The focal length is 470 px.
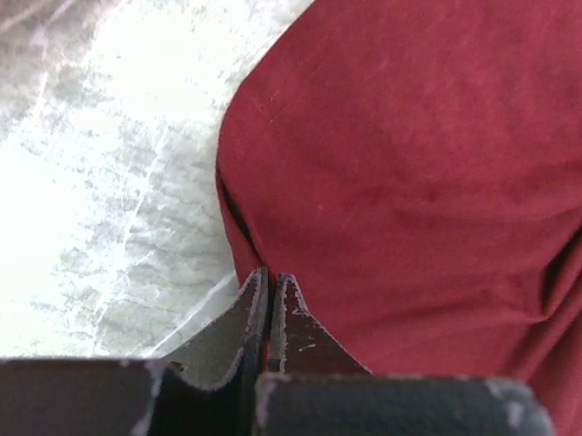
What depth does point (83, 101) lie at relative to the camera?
18.1cm

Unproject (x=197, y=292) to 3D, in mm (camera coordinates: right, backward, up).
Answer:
(-43, -212, -34)

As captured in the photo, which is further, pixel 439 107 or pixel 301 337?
pixel 439 107

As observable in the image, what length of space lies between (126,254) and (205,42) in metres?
0.095

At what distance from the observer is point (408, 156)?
228mm

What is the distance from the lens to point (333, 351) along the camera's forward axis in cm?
8.5

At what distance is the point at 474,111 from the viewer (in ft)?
0.773

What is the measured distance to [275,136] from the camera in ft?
0.679

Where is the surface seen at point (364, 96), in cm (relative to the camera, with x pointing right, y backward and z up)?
(3.4, -21.5, 5.6)

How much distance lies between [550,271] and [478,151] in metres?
0.088

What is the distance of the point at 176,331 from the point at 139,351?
0.060 ft

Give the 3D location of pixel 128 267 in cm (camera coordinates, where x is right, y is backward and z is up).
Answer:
(-7.0, -20.0, -2.1)

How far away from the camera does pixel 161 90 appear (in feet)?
0.621

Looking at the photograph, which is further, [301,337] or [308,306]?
[308,306]

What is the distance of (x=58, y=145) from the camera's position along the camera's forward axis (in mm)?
182

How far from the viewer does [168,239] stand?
20.3 centimetres

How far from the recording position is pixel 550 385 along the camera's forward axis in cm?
27.1

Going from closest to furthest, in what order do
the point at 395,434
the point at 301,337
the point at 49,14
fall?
1. the point at 395,434
2. the point at 301,337
3. the point at 49,14

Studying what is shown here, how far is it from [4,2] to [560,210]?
0.898ft

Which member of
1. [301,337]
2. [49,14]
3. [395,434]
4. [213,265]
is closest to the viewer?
[395,434]

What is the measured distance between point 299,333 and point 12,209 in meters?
0.144

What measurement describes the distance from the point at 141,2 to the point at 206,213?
0.088 metres

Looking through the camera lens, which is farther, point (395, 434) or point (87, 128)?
point (87, 128)
